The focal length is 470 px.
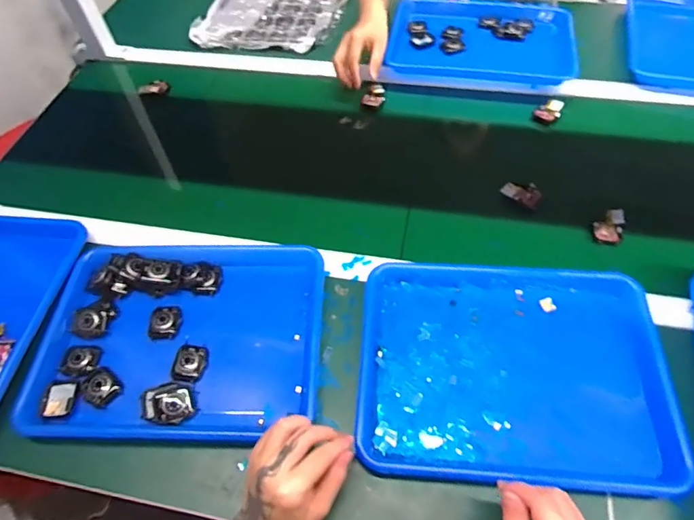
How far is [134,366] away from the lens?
56.2 centimetres

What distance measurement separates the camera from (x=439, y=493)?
0.481m

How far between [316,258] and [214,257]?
5.36 inches

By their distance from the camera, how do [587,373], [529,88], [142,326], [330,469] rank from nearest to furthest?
[330,469] < [587,373] < [142,326] < [529,88]

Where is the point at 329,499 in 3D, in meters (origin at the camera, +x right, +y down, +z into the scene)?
(-0.016, 0.219, 0.427)

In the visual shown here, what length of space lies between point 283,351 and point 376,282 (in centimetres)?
14.3

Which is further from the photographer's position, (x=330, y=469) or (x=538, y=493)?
(x=330, y=469)

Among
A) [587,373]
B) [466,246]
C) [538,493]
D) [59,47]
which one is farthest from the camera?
[59,47]

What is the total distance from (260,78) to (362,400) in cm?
64.6

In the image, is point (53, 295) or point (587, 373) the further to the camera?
point (53, 295)

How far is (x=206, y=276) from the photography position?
0.616m

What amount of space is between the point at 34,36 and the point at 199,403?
139.2cm

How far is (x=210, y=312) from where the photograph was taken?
1.975ft

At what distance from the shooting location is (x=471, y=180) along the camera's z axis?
1395 millimetres

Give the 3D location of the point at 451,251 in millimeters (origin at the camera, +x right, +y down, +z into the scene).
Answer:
(154, -13, 693)

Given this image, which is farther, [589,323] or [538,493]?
[589,323]

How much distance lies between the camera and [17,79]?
1.335 metres

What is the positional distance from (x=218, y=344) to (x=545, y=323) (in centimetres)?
39.7

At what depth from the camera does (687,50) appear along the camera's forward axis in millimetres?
830

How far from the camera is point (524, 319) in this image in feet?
1.866

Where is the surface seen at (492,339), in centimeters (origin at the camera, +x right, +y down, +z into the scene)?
(17.3, 9.4, 55.8)

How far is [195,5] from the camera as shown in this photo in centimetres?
122.9

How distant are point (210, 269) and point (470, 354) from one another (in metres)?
0.349
